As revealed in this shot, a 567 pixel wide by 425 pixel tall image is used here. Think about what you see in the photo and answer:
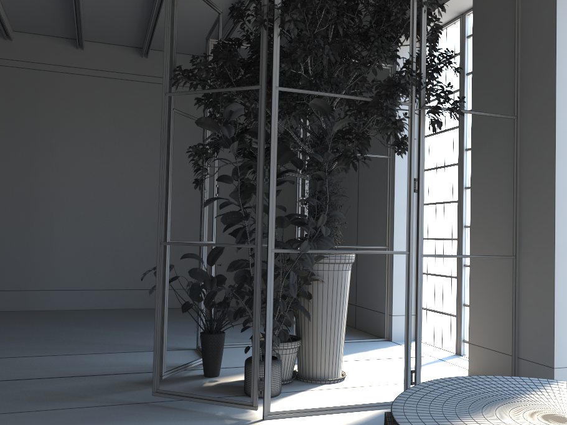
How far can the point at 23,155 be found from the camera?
28.4 ft

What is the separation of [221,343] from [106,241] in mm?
4846

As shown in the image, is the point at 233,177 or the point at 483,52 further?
the point at 483,52

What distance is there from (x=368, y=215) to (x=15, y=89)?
5.77 meters

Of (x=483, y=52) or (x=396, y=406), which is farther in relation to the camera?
(x=483, y=52)

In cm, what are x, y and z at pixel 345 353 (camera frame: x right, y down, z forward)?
(67, 151, 588)

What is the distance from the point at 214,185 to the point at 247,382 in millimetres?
1902

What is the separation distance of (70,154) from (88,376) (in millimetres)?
5060

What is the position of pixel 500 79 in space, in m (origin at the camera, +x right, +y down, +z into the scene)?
(1.86, -1.14, 4.70)

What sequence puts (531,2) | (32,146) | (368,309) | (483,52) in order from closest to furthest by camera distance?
(531,2), (483,52), (368,309), (32,146)

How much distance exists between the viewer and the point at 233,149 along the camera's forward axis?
3790mm

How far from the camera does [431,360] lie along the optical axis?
5631 millimetres

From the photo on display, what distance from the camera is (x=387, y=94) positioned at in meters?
3.97

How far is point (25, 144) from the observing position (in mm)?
8663

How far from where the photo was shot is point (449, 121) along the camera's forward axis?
6.32 meters

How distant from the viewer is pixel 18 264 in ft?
28.1

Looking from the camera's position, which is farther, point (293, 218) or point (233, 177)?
point (293, 218)

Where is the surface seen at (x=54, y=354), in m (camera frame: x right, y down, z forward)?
(-2.28, 1.42, 5.54)

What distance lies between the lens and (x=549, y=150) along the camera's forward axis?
415 centimetres

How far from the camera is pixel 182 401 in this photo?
408 centimetres

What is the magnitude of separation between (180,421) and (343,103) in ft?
10.7

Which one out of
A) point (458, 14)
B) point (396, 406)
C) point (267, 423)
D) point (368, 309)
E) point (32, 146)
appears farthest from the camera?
point (32, 146)

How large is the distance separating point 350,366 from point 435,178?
2.54 meters
